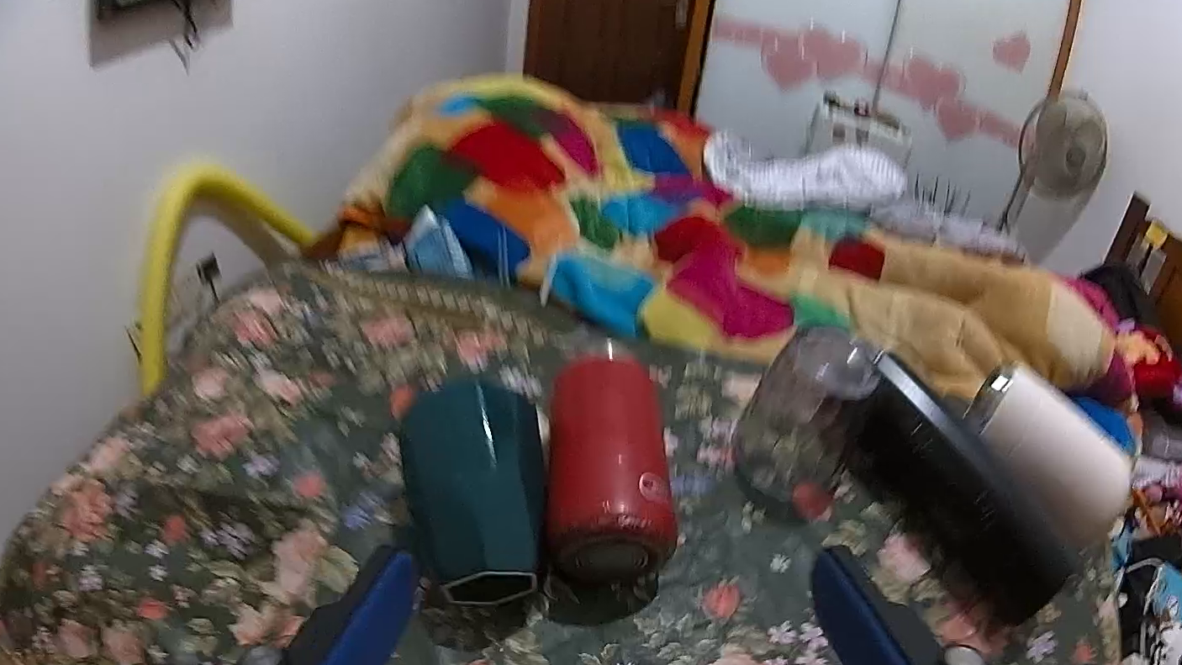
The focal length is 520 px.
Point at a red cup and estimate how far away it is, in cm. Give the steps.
Location: (609, 477)
Edges: (548, 469), (668, 469)
Size in the image = 668 - 548 = 120 px
Real size ~ 5.5 cm
Depth = focal length * real size / size in the image = 520 * 5.5 / 120 = 23.8 cm
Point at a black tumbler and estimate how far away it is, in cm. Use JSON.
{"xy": [962, 494], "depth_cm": 24.2}
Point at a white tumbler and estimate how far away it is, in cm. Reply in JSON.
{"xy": [1054, 448], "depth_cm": 24.2}
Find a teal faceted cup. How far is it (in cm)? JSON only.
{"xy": [472, 490], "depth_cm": 20.7}
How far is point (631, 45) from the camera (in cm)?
215.8
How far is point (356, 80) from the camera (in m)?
1.28
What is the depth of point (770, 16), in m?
1.49
